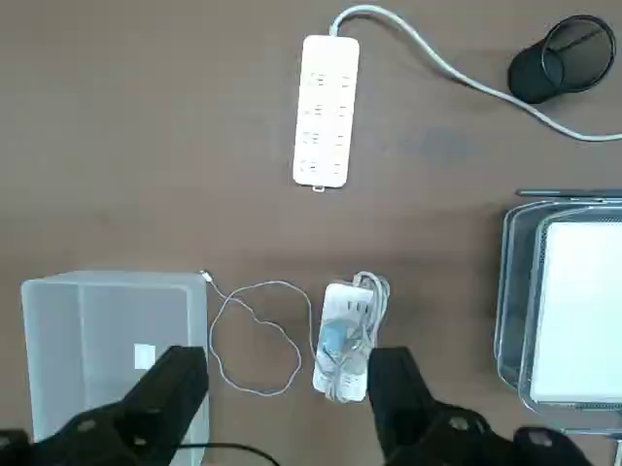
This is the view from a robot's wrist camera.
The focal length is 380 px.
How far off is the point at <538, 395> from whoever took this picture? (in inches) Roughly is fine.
It's about 18 inches away.
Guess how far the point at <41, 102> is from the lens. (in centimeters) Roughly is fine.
Roughly 58 centimeters.
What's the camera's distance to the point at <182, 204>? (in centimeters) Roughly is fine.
It's roughly 59 centimeters from the lens.
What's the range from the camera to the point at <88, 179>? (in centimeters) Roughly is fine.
Looks like 59 centimeters.
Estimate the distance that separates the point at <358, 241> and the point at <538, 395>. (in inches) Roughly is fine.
About 12 inches apart.
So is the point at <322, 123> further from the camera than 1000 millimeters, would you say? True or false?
false
